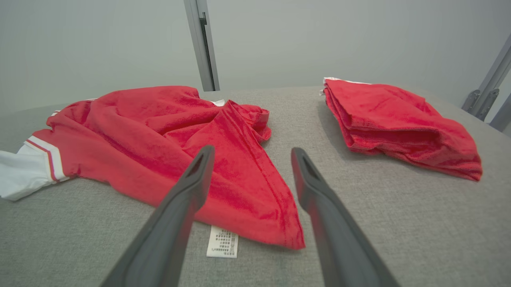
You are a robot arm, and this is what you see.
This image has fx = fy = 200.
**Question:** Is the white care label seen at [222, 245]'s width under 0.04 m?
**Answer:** yes

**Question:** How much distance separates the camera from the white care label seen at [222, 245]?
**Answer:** 0.163 m

